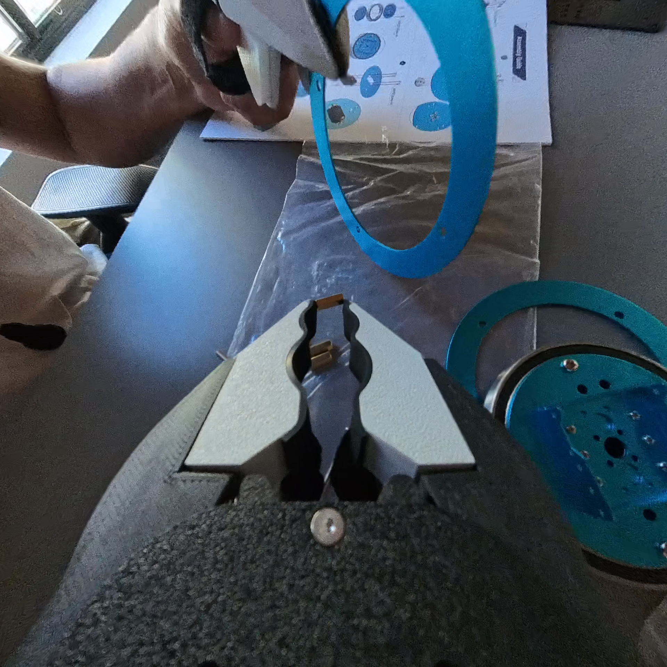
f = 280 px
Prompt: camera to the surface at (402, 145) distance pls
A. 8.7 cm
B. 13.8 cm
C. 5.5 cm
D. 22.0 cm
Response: D.

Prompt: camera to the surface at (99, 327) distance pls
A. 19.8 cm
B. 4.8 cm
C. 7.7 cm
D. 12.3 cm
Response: A.

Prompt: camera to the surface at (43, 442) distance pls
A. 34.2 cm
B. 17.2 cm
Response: B.

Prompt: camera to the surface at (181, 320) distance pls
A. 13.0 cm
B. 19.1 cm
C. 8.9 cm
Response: B.

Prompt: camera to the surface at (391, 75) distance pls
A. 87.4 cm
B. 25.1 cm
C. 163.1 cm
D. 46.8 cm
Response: B.

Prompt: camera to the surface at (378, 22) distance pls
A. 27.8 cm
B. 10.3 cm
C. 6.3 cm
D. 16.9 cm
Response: A.

